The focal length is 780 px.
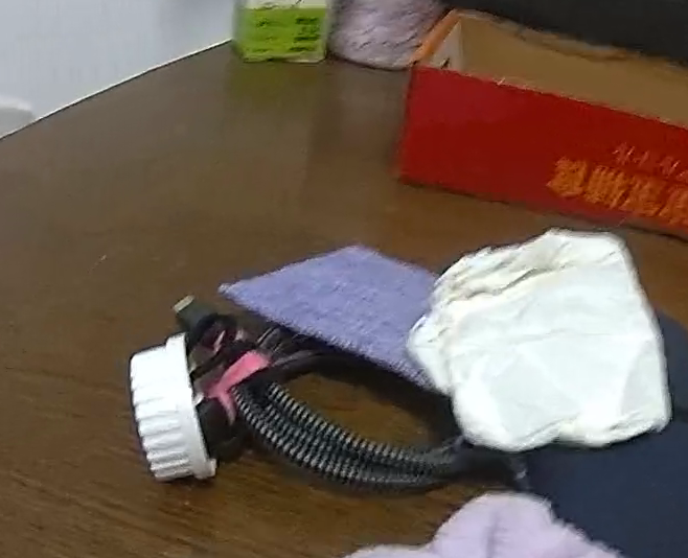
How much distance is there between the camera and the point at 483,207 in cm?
42.5

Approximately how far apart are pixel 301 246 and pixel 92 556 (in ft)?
0.643

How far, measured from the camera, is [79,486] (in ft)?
0.713

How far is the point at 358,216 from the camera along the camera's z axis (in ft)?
1.308

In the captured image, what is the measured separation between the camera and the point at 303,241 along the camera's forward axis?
36.7cm

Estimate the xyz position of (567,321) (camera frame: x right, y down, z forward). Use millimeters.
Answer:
(70, 13, 238)

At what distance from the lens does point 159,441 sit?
7.96 inches

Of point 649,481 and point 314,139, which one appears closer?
point 649,481

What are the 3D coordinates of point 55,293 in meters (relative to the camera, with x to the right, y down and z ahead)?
(-0.120, 0.003, 0.309)

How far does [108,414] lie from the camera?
0.246 metres

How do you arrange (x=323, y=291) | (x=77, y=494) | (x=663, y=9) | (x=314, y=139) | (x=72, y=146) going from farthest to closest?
(x=663, y=9) → (x=314, y=139) → (x=72, y=146) → (x=323, y=291) → (x=77, y=494)

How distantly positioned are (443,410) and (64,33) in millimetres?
850

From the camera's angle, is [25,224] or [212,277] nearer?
[212,277]

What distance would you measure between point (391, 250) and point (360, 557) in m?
0.229

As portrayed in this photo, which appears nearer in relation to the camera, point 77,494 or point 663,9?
point 77,494

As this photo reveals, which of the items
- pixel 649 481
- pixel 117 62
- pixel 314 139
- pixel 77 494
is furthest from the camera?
pixel 117 62

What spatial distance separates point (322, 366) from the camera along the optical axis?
0.275 meters

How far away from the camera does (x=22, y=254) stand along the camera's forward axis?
335 mm

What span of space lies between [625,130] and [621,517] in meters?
0.268

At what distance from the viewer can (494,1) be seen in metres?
0.630

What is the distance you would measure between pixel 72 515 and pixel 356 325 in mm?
112

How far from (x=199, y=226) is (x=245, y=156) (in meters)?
0.098

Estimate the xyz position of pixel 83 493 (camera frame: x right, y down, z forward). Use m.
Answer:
(-0.079, 0.060, 0.215)
